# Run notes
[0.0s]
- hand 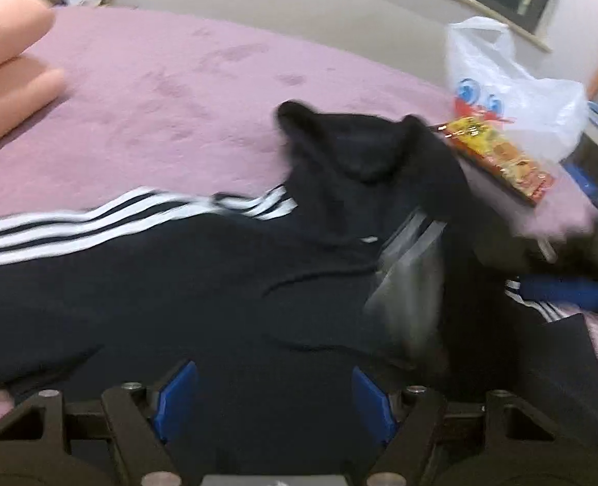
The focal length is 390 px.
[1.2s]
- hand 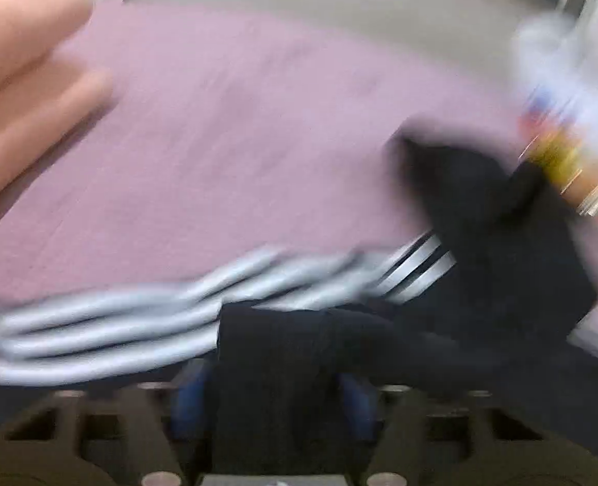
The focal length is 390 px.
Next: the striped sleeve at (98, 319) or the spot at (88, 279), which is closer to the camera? The striped sleeve at (98, 319)
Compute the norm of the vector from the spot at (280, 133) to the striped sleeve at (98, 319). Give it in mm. 307 mm
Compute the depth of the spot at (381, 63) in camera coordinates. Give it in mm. 818 mm
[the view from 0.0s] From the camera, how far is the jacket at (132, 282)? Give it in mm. 259 mm
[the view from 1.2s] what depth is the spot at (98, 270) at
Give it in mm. 243 mm
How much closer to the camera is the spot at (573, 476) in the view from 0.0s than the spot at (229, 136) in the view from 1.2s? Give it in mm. 359 mm
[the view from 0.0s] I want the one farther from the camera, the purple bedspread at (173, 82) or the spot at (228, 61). The spot at (228, 61)
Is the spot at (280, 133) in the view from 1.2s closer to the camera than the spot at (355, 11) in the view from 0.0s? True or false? True
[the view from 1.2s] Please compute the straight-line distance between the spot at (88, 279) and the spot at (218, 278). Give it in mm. 92 mm
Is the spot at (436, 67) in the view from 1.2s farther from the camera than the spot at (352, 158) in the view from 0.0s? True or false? True
